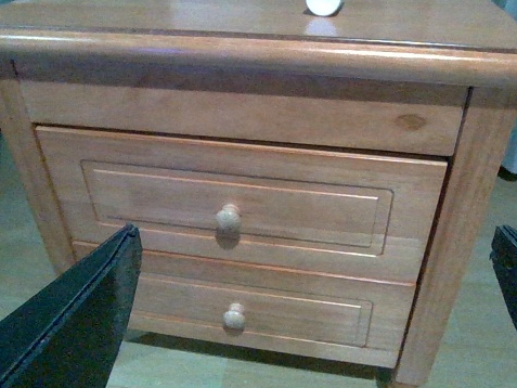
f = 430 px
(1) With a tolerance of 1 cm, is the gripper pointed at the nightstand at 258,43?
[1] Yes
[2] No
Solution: 2
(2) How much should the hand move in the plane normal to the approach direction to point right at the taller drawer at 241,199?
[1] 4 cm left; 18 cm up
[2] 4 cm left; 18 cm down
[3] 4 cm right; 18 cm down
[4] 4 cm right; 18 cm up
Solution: 2
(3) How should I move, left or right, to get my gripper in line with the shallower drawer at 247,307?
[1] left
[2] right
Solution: 1
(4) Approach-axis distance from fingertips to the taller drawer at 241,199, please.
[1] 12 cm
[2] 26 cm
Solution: 2
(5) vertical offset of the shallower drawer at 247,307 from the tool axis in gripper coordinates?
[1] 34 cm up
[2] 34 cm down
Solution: 2
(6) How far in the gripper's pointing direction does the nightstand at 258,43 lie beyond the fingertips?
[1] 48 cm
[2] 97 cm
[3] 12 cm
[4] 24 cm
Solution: 4
